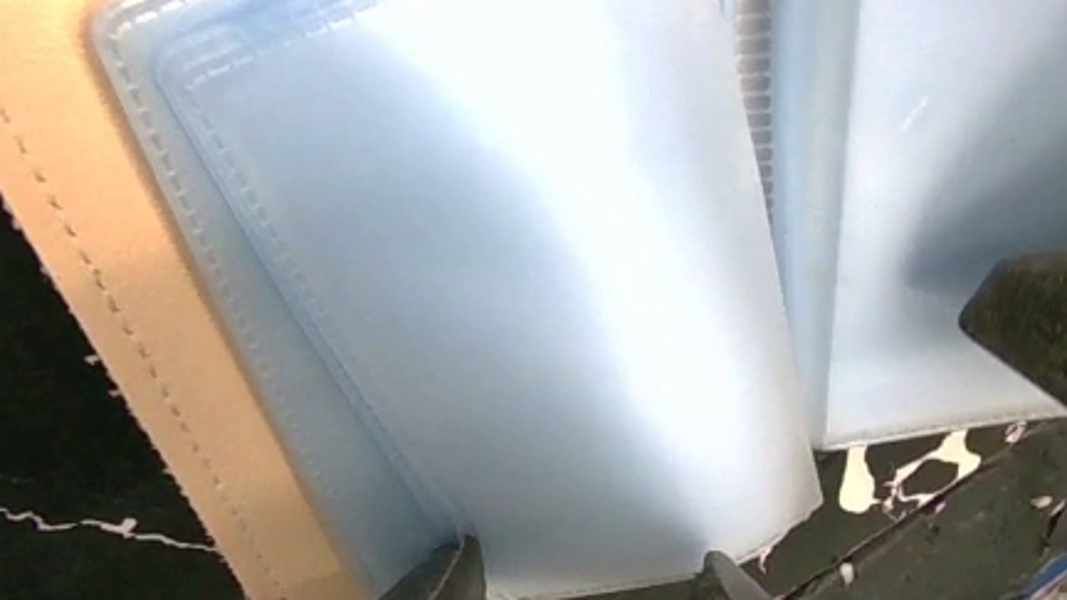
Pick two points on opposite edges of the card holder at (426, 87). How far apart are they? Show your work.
Physical size ≈ 6.1 cm
Edges: (241, 351), (749, 152)
Size in pixels = √((749 - 241)² + (351 - 152)²) = 546 px
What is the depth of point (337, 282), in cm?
11.1
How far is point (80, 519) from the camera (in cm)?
11.7
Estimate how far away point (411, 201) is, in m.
0.11
